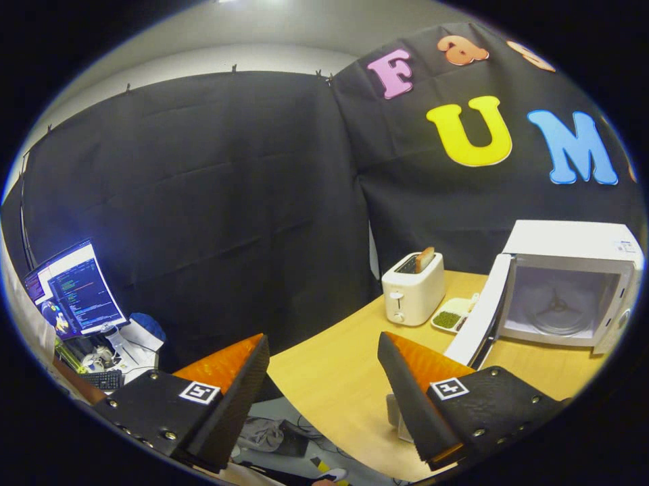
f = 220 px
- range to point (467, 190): 679 mm
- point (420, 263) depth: 535 mm
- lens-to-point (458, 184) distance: 702 mm
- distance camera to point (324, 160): 938 mm
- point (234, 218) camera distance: 751 mm
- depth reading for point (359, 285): 1056 mm
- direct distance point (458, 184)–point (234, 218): 848 mm
